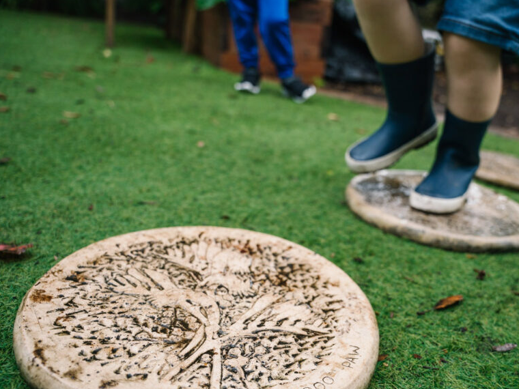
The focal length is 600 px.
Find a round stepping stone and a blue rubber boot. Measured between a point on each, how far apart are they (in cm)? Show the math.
Round stepping stone: pixel (198, 336), depth ≈ 61.3 cm
Blue rubber boot: pixel (399, 116), depth ≈ 101.6 cm
Difference across the image ≈ 38.9 cm
Depth difference = 101.6 - 61.3 = 40.3 cm
Straight-line distance = √(difference across the image² + depth difference²) = √(38.9² + 40.3²) = 56.0 cm
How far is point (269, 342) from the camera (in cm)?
62.0
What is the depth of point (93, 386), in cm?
53.7
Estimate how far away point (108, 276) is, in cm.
66.8
